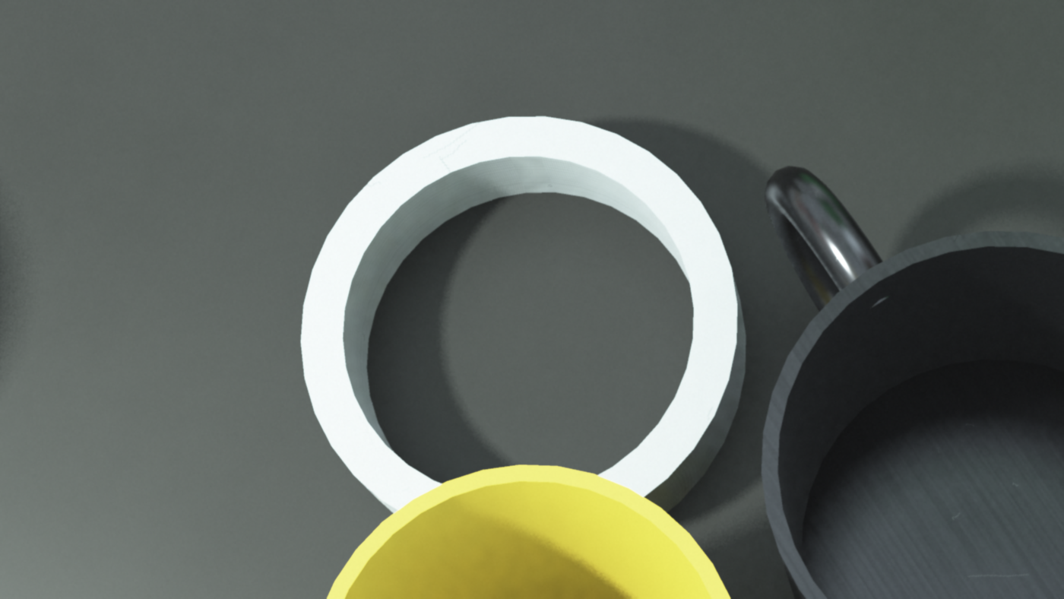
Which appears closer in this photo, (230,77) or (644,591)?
(644,591)

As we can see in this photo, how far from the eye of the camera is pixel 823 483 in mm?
542

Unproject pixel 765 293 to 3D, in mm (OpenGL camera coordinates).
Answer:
(52, 1, -560)

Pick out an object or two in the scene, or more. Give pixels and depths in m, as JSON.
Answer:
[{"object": "mug", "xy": [917, 411], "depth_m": 0.543}]

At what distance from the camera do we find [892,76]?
57.0 cm

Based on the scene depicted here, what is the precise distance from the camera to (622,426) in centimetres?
55.7

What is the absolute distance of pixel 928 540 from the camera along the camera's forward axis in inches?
21.06

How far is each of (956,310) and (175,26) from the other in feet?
0.673

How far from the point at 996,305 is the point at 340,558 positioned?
15.5 centimetres

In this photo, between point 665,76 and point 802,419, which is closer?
point 802,419

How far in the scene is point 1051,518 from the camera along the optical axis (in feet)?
1.746

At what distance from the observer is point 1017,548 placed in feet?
1.744

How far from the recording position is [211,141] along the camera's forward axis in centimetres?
59.2

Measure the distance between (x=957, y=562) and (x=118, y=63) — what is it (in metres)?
0.228

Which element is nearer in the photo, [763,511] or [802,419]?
[802,419]

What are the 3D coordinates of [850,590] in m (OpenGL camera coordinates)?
(0.067, -0.061, -0.534)

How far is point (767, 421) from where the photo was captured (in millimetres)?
467

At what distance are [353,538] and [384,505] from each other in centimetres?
1.1
